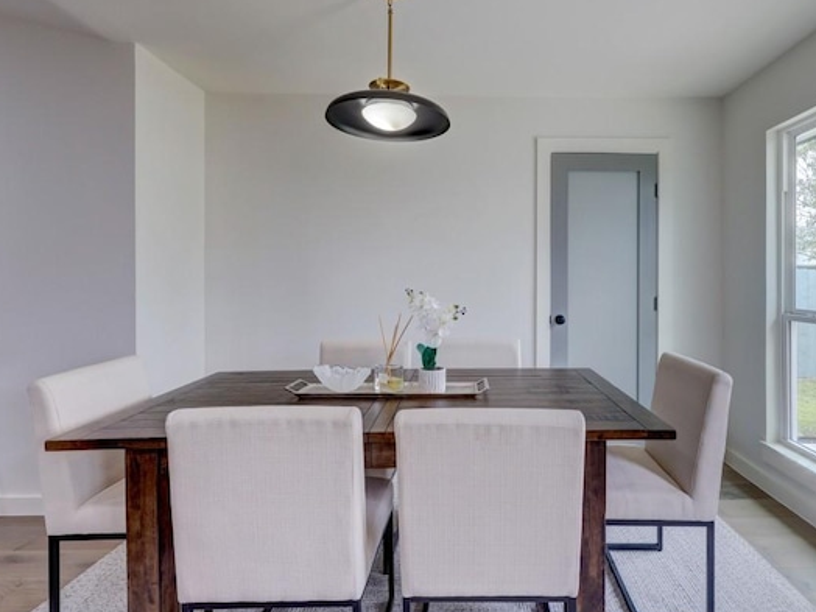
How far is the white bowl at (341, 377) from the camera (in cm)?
198.2
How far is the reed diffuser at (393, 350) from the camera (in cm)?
205.7
